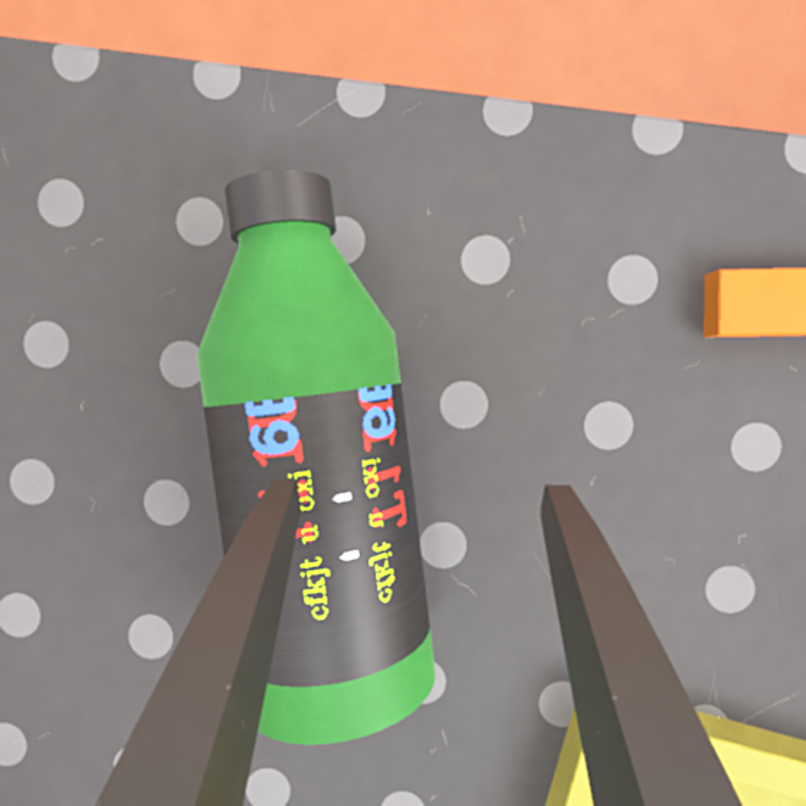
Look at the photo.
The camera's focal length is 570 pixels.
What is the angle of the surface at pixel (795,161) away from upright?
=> approx. 90 deg
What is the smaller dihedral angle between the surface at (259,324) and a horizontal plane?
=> approx. 28 deg
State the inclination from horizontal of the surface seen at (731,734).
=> approx. 90 deg
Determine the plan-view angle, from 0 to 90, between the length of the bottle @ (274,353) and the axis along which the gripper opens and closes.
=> approx. 82 deg
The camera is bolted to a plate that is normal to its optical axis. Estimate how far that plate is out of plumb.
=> approx. 86 deg
